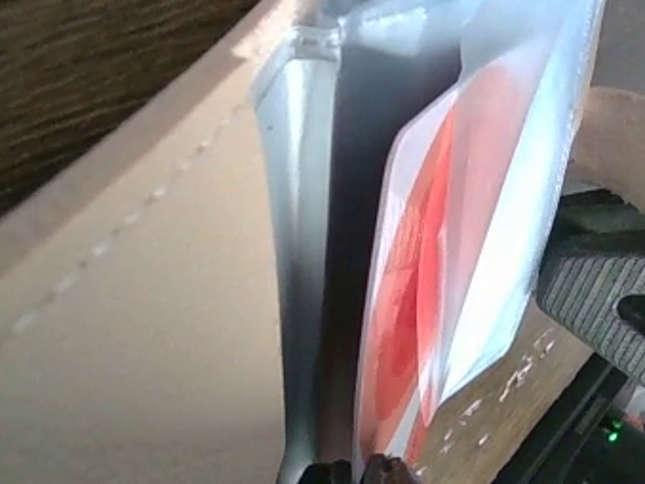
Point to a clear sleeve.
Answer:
(575,18)

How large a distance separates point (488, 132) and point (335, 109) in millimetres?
32

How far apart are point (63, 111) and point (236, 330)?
0.030 metres

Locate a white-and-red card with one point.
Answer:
(406, 275)

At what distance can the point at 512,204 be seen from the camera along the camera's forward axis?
118mm

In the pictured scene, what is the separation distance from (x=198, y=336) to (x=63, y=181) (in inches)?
0.86

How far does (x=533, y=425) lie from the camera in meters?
0.300

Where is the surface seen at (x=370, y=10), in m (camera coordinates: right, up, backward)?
(0.005, 0.024, -0.075)

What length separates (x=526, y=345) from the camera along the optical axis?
22.2cm

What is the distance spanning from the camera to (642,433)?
1.248 ft

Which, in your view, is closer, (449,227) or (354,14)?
(354,14)

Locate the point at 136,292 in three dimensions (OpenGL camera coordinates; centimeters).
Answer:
(-1.6, -0.4, -6.7)

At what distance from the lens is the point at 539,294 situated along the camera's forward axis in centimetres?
14.6

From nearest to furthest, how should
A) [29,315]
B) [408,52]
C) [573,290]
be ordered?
[29,315], [408,52], [573,290]

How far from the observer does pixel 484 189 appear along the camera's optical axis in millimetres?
108

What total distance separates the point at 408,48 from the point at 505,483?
0.910ft

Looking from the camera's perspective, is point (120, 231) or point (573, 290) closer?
point (120, 231)

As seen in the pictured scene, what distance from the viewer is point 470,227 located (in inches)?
4.30

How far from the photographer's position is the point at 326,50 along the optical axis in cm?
7.4
